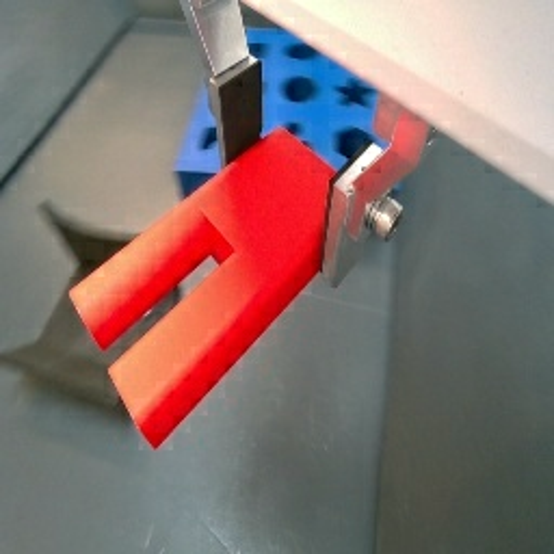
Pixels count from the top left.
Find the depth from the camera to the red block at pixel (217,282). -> 0.122 m
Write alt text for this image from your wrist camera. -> A two-fingered gripper holds a forked red piece above a grey surface, with a blue block full of holes behind it.
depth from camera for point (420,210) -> 0.340 m
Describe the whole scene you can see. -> Your gripper's two metal fingers are closed on a bright red piece with two prongs. Behind it, a blue block with variously shaped holes sits on a grey surface, and a dark, blurry object lies to the left. A pale panel cuts across the upper right corner.
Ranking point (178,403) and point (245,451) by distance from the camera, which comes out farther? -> point (245,451)
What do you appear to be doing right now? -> Holding a red, two-pronged piece, perhaps to move or place it.
